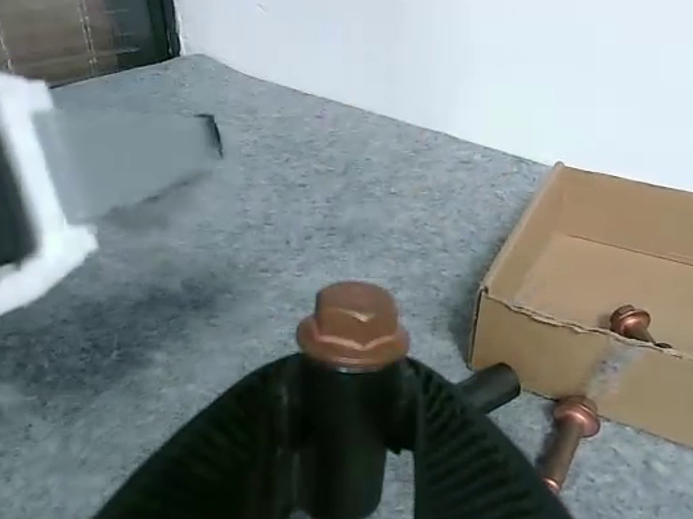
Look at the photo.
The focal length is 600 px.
Question: Who's farther from the camera here, the black sleeve at [342, 448] or point [514, 245]?
Answer: point [514, 245]

Question: What's the z-distance of the copper-headed bolt at [353, 330] from the camera?
Answer: 0.110 m

Question: Which of point [575, 354] and point [61, 25] is the camera farther from?
Answer: point [61, 25]

Question: Where along the depth axis is point [622, 266], counting from the camera?
Answer: 0.362 m

Question: Does the gap between the lens and point [210, 450] exceed 0.2 m?
Answer: no

Question: What is the direct line distance between point [248, 262] and the copper-headed bolt at [353, 330]?
Answer: 0.271 m

